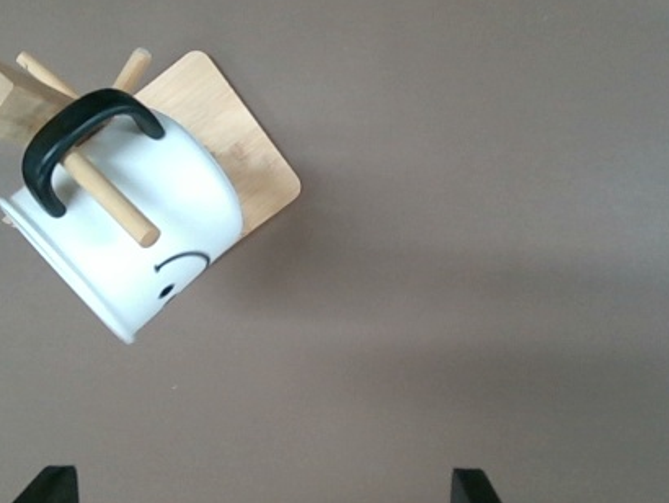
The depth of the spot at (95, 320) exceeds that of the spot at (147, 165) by 29.3 centimetres.
